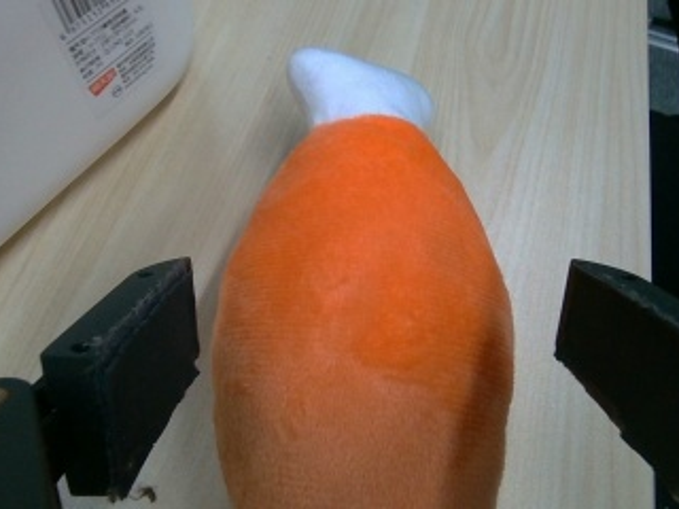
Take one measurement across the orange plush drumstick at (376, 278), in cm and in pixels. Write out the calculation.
Real size ≈ 5.7 cm
Edges: (223, 278), (501, 278)
Size in the image = 501 − 223 = 278 px
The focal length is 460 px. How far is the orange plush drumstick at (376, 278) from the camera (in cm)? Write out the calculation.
Depth = focal length × real size ÷ size in the image = 460 × 5.7 ÷ 278 = 9.4 cm
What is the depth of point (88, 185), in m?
0.161
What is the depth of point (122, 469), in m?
0.067
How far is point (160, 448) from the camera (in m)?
0.132
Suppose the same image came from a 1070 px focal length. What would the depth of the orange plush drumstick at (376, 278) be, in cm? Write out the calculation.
Depth = focal length × real size ÷ size in the image = 1070 × 5.7 ÷ 278 = 21.9 cm
